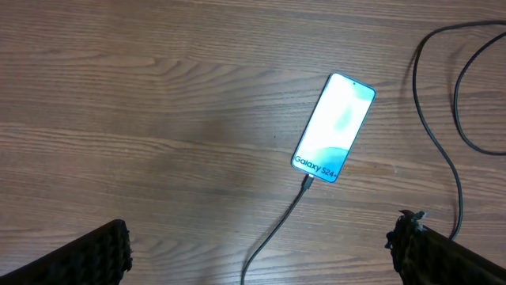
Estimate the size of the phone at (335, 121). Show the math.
Physical span ≈ 15.7 cm
Edges: (311, 174), (354, 80)
Apparent span = √((354 - 311)² + (174 - 80)²) = 103 px
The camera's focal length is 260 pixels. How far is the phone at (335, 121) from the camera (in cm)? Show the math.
Distance from the camera = focal length · physical span / apparent span = 260 · 15.7 / 103 = 39.6 cm
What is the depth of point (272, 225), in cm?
40.8
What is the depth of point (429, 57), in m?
0.394
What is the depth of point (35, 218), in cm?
40.7
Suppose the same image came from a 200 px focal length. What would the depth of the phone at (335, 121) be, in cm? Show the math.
Distance from the camera = focal length · physical span / apparent span = 200 · 15.7 / 103 = 30.5 cm
